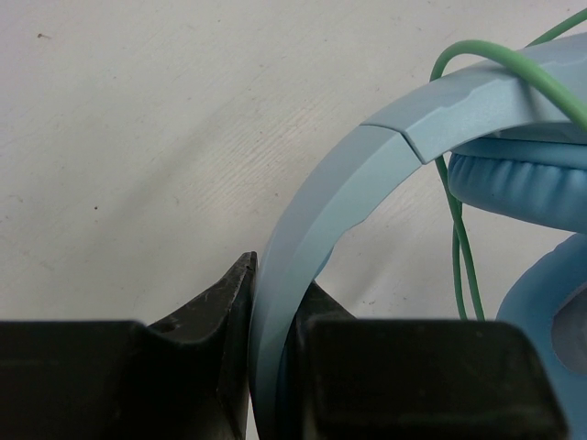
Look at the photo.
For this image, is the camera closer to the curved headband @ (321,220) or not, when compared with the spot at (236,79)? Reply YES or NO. YES.
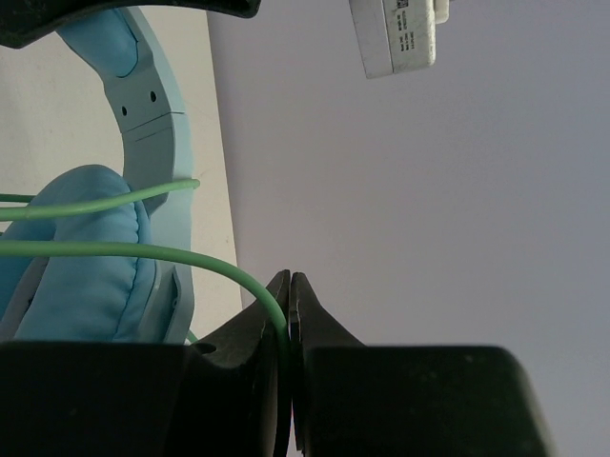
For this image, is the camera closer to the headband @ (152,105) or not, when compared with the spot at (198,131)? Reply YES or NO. YES.
